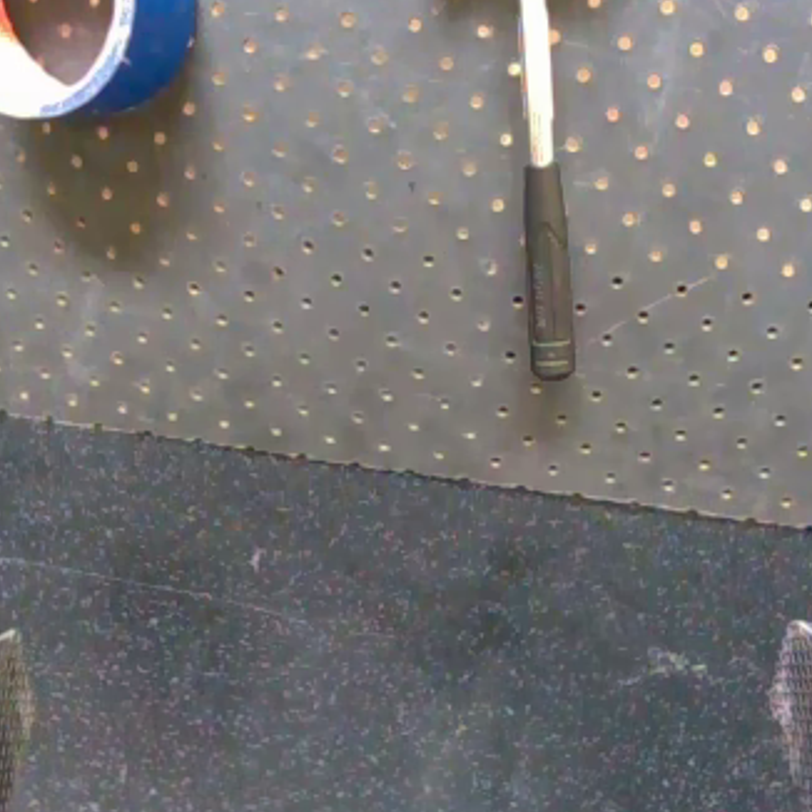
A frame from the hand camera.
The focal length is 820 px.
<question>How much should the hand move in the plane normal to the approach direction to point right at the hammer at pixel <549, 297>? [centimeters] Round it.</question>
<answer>Right: 5 cm and down: 5 cm.</answer>
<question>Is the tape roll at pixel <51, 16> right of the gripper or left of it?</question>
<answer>Left.</answer>
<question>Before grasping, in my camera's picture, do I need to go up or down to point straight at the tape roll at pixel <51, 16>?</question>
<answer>Up.</answer>
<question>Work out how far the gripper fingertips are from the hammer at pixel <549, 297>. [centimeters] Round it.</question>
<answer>25 cm.</answer>
